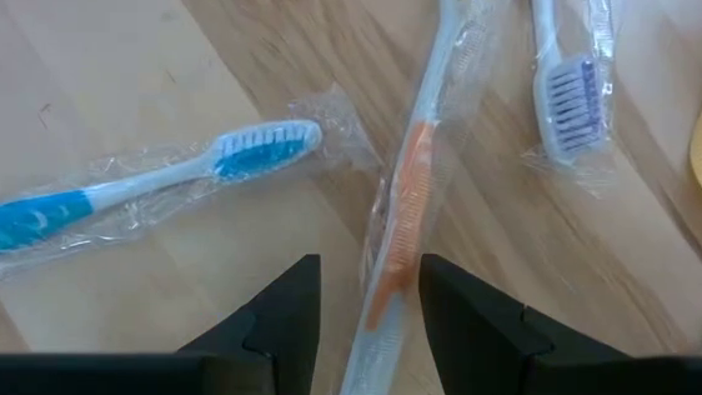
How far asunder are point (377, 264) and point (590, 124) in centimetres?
7.5

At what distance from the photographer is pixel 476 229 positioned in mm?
124

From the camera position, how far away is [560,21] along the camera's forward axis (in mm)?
133

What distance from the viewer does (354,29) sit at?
0.416 ft

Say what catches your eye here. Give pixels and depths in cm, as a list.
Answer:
- orange-handled toothbrush (399, 223): 12.1 cm
- blue toothbrush (125, 191): 11.2 cm

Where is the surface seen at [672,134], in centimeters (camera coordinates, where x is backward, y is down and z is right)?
(-13.6, -2.1, 10.7)

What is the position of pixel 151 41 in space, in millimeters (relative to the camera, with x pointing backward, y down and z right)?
(-119, -46, -59)

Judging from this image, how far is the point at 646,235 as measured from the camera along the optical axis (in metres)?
0.130

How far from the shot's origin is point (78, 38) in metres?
0.116

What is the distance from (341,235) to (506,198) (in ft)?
0.172

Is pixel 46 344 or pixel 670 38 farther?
pixel 670 38

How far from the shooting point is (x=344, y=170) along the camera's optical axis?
0.397ft

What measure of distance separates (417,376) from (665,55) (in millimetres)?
134

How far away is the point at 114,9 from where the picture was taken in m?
0.118

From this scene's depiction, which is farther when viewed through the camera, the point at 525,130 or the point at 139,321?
the point at 525,130

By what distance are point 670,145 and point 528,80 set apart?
52 mm

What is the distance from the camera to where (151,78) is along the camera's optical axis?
4.61 inches
